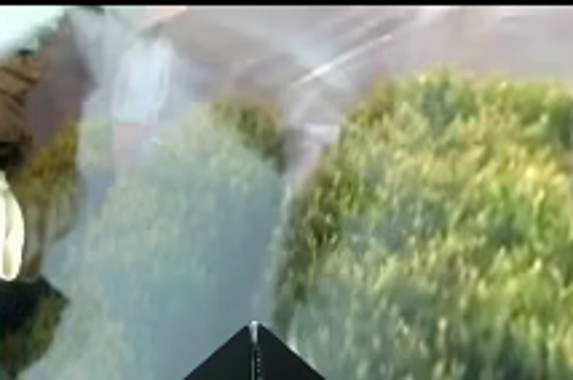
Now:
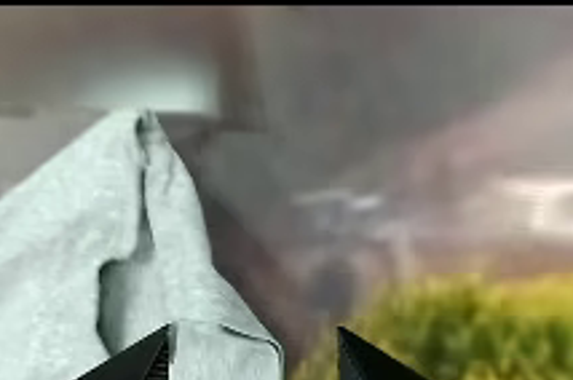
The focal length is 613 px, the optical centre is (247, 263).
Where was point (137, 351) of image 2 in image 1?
on the gripper
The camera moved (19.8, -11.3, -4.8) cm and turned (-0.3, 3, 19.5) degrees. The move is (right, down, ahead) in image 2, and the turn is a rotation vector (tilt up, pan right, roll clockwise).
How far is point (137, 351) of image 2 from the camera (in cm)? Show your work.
In image 1: it moves with the camera, so can't triangulate
Depth ~ 14.6 cm
